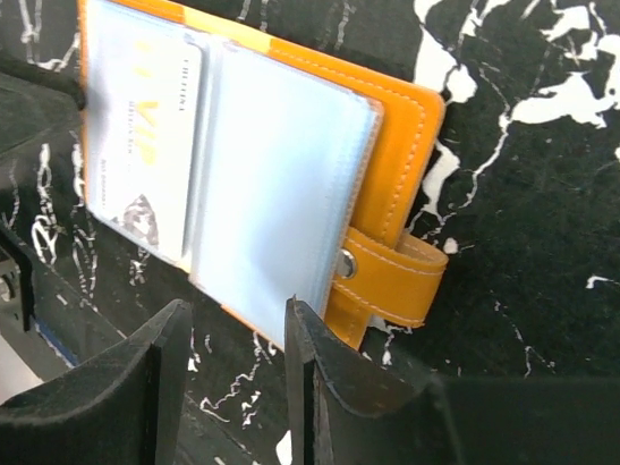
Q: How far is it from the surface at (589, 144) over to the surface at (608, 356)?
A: about 2.1 inches
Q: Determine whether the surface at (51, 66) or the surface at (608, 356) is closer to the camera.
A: the surface at (608, 356)
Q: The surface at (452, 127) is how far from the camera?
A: about 5.3 inches
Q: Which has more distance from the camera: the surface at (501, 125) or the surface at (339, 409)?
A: the surface at (501, 125)
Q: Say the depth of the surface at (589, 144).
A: about 4.6 inches
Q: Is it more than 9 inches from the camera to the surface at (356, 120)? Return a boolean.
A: false
